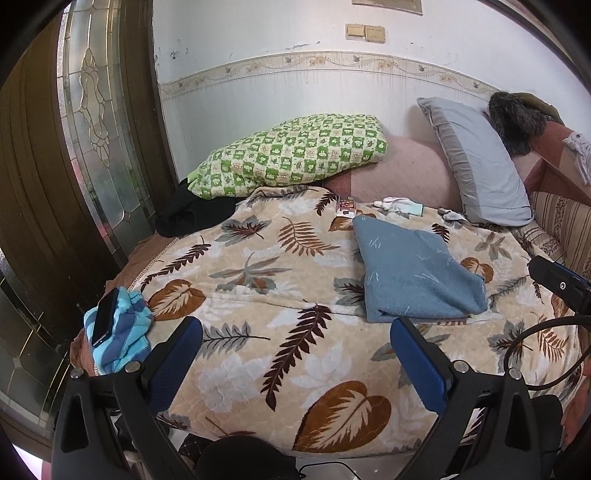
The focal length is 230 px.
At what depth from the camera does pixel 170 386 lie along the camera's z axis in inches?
2.84

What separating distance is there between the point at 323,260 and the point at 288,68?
2.928 ft

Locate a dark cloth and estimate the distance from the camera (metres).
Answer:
(192, 216), 0.646 metres

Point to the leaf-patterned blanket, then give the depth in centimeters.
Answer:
(281, 295), 44.7 centimeters

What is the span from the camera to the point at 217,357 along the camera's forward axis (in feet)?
1.125

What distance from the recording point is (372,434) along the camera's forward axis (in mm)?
242

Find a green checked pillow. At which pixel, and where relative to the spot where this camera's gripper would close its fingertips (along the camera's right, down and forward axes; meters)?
(292, 155), offset (-0.008, -0.344, 0.537)

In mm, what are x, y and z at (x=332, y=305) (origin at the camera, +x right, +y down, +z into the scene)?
(71, 98, 419)

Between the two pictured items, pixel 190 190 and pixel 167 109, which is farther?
pixel 167 109

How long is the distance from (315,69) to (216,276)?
3.108 feet

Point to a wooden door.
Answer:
(74, 148)

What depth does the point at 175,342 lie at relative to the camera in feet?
0.278

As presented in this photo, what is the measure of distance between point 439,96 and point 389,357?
1.087 metres

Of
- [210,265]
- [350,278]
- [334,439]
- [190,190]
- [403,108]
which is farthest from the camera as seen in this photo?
[403,108]

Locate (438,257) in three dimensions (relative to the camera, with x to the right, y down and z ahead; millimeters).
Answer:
(313, 8, 423)

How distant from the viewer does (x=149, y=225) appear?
1.013m

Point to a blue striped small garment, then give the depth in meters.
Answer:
[122, 332], 0.304 meters

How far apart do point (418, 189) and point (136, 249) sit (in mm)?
978

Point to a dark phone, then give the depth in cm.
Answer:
(105,316), 32.4 cm

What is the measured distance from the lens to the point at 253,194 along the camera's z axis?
28.81 inches

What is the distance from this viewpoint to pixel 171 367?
7.6 centimetres

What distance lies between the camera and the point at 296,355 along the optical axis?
1.147 ft

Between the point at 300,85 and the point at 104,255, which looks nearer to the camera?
the point at 104,255
